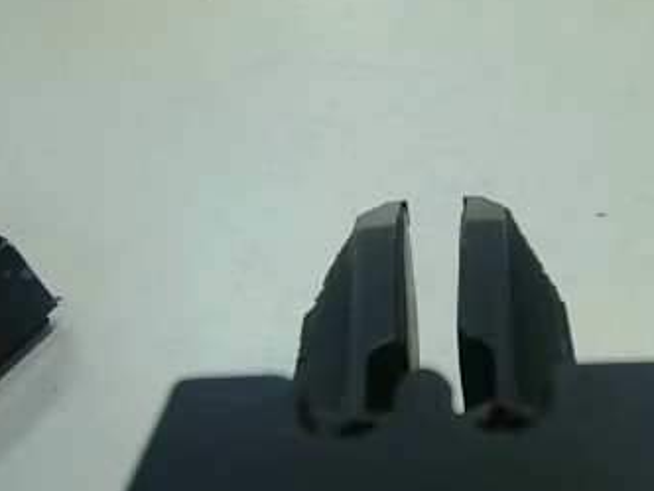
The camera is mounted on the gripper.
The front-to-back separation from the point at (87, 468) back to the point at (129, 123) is 4 in.
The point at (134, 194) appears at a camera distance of 8 in.
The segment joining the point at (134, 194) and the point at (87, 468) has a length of 4 in.
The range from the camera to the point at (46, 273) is 7 in.
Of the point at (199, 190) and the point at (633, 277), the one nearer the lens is the point at (633, 277).
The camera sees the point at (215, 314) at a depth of 7 in.
